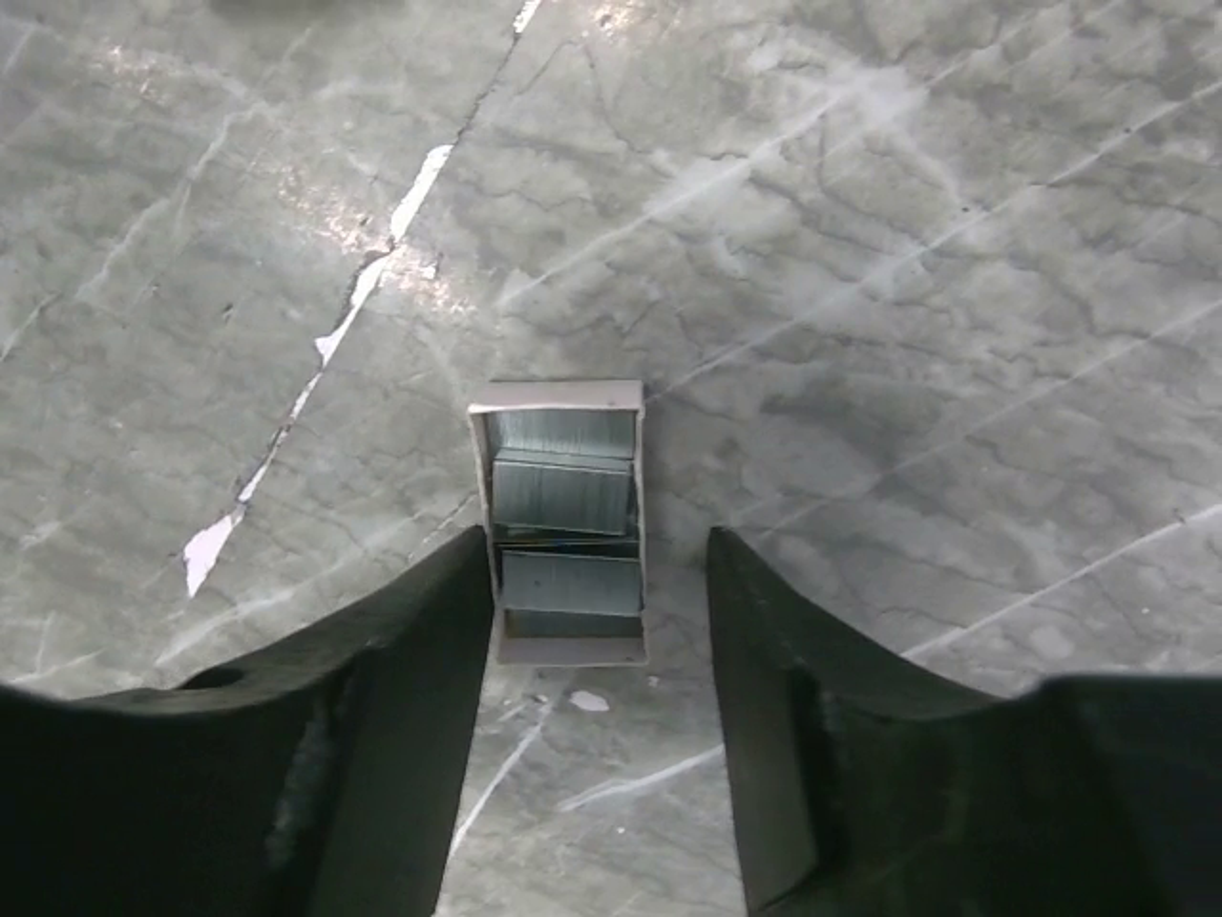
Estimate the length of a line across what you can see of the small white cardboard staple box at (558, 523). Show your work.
True size ≈ 2.9 cm
Edges: (483, 524), (643, 522)
Size in the image = √((643 - 483)² + (524 - 522)²) = 160 px
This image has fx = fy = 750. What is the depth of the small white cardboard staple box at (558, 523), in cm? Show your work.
Depth = focal length × true size / size in the image = 750 × 2.9 / 160 = 13.6 cm
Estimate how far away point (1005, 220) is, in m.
0.127
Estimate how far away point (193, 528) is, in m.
0.155
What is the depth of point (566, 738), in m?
0.170
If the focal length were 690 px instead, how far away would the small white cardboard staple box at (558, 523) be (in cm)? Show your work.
Depth = focal length × true size / size in the image = 690 × 2.9 / 160 = 12.5 cm
